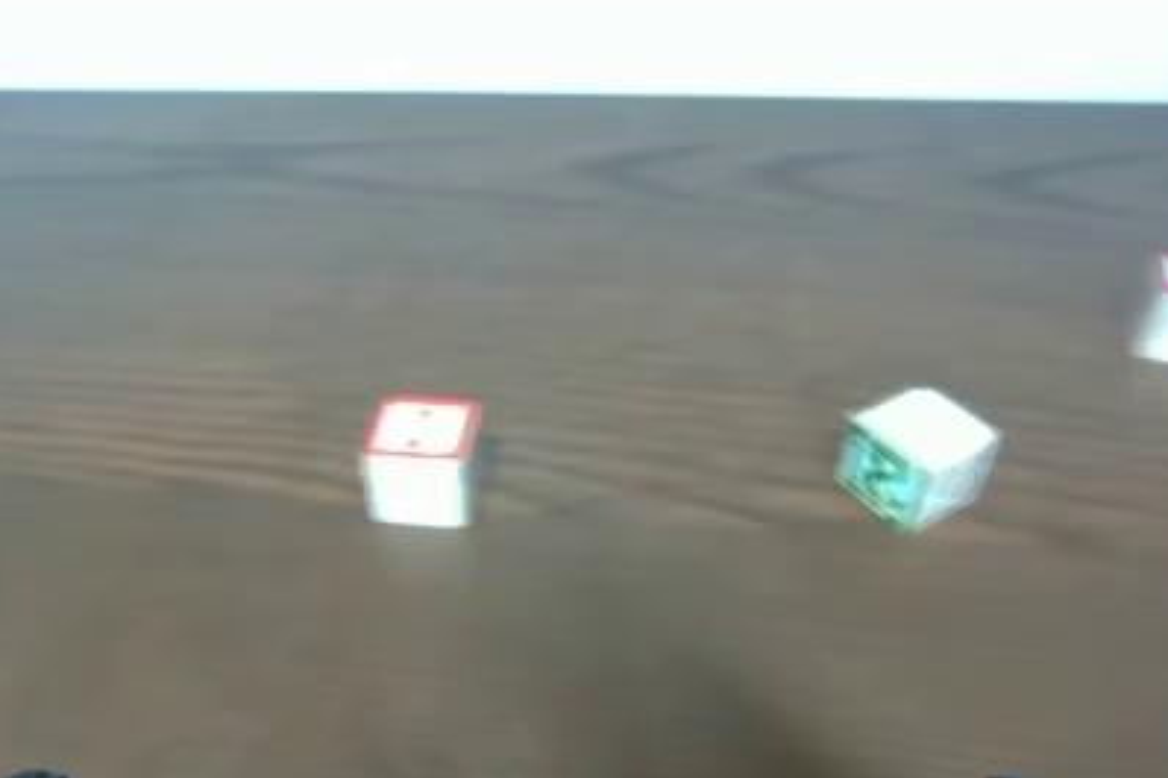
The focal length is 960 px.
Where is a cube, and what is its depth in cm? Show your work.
Location: (920, 444)
Edges: (875, 513), (949, 401)
Span in the image = sqrt((949 - 875)**2 + (513 - 401)**2) = 134 px
Physical span ~ 4.3 cm
Depth = focal length * physical span / span in the image = 960 * 4.3 / 134 = 30.8 cm
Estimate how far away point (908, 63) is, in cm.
55.0
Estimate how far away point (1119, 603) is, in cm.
28.4
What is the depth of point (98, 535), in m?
0.32
